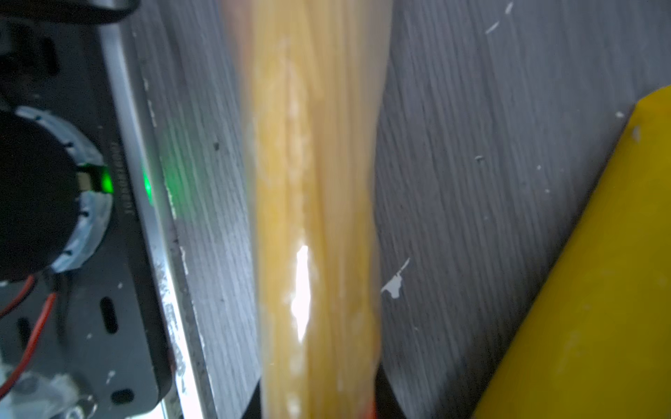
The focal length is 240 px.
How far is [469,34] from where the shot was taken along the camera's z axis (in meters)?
0.111

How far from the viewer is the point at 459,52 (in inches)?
4.36

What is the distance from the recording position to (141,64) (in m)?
0.115

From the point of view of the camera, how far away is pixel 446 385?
113 millimetres

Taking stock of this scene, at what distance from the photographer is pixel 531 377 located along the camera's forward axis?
8.5 cm

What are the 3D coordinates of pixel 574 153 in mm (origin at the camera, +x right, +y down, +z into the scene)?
(119, -26, 110)

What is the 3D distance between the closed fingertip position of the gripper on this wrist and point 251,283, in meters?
0.043

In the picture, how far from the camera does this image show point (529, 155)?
111 millimetres

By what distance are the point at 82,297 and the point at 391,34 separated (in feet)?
0.602

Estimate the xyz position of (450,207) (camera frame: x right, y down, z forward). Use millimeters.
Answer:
(62, -1, 112)

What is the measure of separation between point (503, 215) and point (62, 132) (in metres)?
0.199

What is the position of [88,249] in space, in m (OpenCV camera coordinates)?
(-0.101, 0.015, 0.102)

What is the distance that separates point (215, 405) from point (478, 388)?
5.10 inches

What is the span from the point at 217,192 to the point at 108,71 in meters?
0.075

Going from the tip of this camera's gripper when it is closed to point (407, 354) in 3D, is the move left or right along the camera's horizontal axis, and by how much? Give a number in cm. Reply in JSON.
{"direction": "right", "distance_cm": 4.3}

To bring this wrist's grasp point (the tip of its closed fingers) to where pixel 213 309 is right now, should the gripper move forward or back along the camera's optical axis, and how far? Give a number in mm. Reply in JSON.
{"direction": "forward", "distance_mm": 21}

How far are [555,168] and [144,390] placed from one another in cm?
21.4

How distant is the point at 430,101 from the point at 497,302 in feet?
0.316

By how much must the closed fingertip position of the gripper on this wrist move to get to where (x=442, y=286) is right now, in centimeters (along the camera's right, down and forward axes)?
(6.0, -1.7, 1.8)

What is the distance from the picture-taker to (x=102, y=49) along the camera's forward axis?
11.2cm

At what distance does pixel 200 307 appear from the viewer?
11.6 cm

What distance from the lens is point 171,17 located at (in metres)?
0.114
